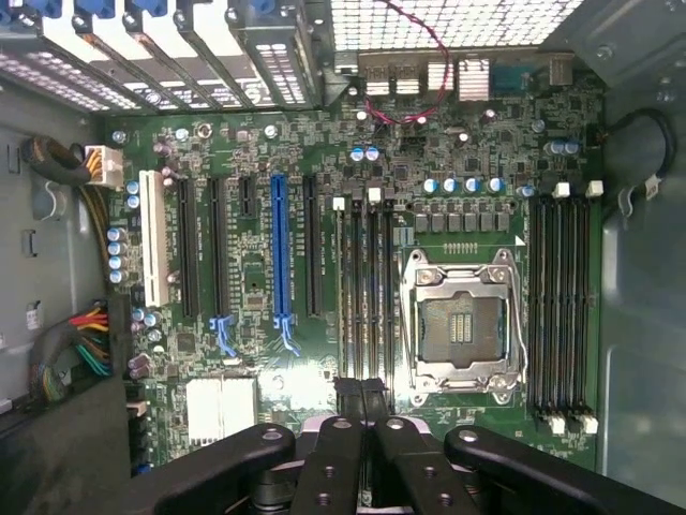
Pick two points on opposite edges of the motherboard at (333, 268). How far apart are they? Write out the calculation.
Actual size ≈ 31.7 cm
Endpoints: (112, 266), (599, 271)
Size in pixels = √((599 - 112)² + (271 - 266)²) = 487 px
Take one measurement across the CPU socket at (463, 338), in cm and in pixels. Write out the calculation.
Actual size ≈ 8.4 cm
Endpoints: (462, 264), (464, 392)
Size in pixels = √((464 - 462)² + (392 - 264)²) = 128 px
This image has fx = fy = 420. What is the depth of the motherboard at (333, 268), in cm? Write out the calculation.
Depth = focal length · actual size / size in pixels = 420 · 31.7 / 487 = 27.3 cm
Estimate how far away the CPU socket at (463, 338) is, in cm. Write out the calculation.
Depth = focal length · actual size / size in pixels = 420 · 8.4 / 128 = 27.6 cm
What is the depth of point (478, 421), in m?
0.28
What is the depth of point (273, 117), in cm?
27.3
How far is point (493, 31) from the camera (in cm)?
21.3
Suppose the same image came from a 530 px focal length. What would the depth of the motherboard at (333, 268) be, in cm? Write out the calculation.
Depth = focal length · actual size / size in pixels = 530 · 31.7 / 487 = 34.5 cm
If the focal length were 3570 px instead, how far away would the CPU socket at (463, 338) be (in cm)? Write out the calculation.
Depth = focal length · actual size / size in pixels = 3570 · 8.4 / 128 = 234.3 cm
